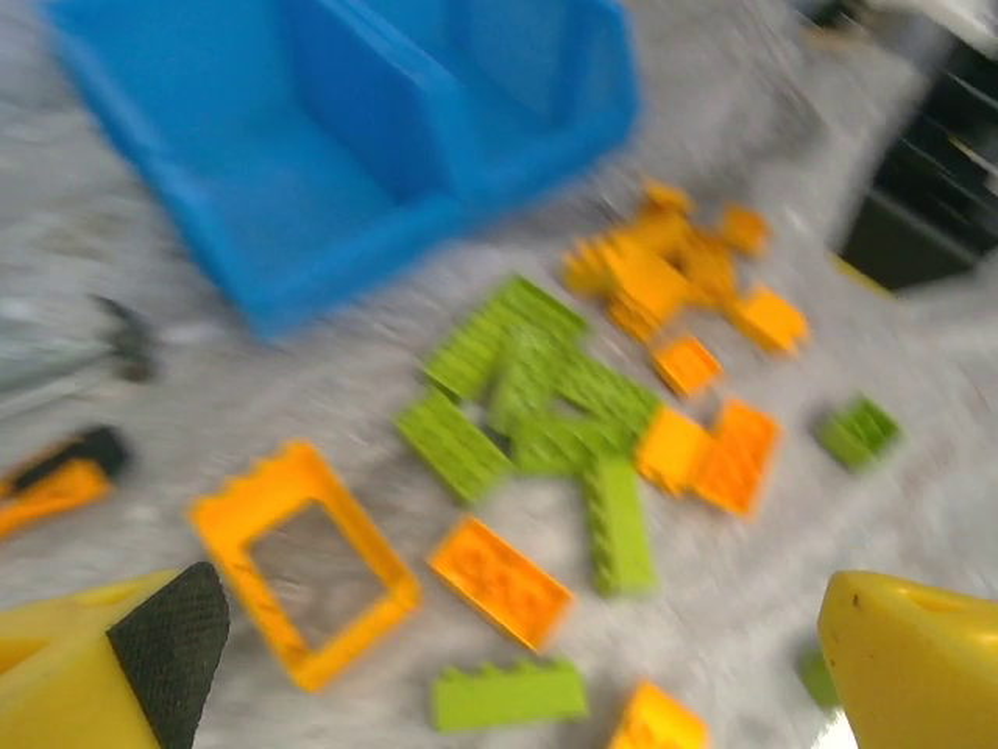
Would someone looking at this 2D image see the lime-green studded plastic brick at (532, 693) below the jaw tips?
Yes.
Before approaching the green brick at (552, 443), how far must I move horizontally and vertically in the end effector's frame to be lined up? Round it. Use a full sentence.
To line the gripper up with the green brick at (552, 443) in its own frame, it should move 0.02m to the right and 0.10m down.
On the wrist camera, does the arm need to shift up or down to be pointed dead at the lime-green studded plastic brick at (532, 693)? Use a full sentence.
Seen from the hand camera, aiming at the lime-green studded plastic brick at (532, 693) calls for a shift down.
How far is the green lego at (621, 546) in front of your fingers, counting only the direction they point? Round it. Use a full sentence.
To be level with the green lego at (621, 546), the gripper must still advance 0.16m.
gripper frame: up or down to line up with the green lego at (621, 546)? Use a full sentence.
In the gripper's own frame, pointing straight at the green lego at (621, 546) requires the gripper to move down.
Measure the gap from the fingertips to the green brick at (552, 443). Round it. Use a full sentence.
From the fingertips, the distance to the green brick at (552, 443) comes to 0.24m.
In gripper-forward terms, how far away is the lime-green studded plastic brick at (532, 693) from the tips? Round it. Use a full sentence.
Moving straight along its axis, the tool tip reaches the level of the lime-green studded plastic brick at (532, 693) after 0.10m.
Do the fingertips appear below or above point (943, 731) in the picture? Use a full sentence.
The fingertips appear above point (943, 731) in the picture.
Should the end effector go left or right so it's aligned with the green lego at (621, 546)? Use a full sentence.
Horizontally, the green lego at (621, 546) is offset from the gripper to the right.
